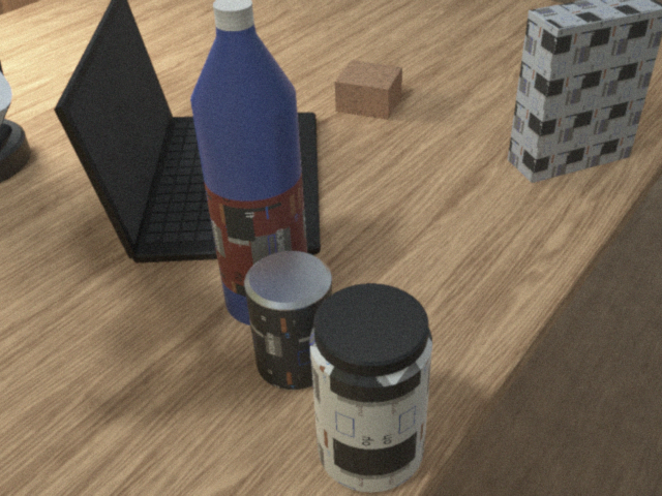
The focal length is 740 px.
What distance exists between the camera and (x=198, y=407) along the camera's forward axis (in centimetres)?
66.2

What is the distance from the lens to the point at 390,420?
1.727 ft

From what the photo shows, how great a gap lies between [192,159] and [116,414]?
393 mm

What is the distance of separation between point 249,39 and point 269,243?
0.183 metres

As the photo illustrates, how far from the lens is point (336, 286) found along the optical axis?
0.778m

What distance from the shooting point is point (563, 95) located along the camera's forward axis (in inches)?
33.19

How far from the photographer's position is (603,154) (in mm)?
928

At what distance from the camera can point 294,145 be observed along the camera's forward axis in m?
0.632

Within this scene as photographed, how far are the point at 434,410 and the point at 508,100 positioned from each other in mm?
586

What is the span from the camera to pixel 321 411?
55.2cm

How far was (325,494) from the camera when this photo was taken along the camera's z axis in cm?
58.9

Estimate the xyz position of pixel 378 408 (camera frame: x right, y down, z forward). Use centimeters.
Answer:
(3.3, 11.3, 51.6)

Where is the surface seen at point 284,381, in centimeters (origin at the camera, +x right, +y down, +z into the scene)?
(-4.1, 12.0, 66.1)

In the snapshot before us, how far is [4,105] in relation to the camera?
1.330 feet

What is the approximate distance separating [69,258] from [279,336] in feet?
1.068

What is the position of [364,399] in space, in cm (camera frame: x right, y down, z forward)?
(2.3, 10.5, 51.0)

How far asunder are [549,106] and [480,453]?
3.421ft
